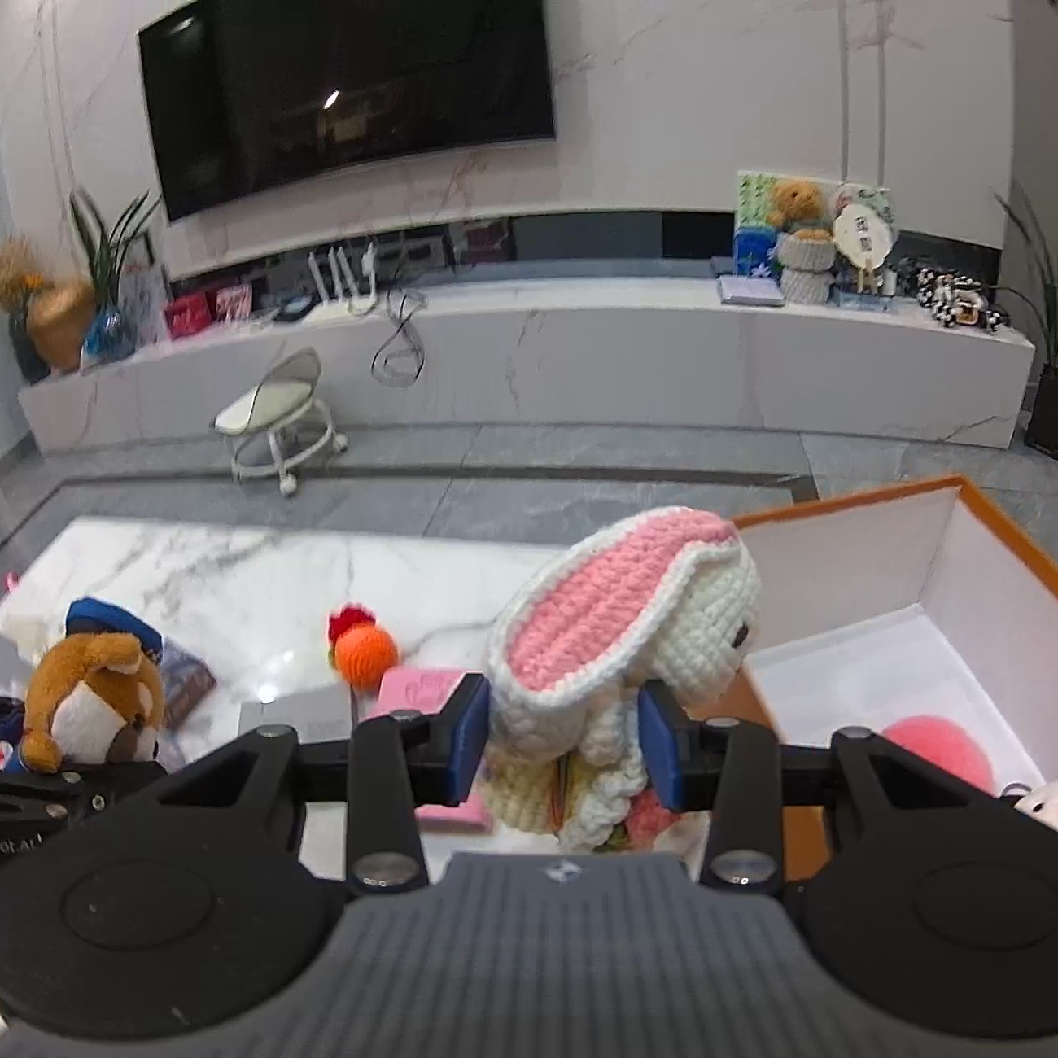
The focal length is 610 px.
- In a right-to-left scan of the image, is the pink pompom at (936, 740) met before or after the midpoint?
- before
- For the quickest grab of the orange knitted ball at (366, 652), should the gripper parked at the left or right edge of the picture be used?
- left
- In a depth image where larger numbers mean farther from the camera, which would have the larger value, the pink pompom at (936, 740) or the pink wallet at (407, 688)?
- the pink wallet
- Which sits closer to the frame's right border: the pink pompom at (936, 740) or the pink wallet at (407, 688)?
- the pink pompom
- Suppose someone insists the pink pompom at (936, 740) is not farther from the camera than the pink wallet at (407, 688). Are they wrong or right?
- right
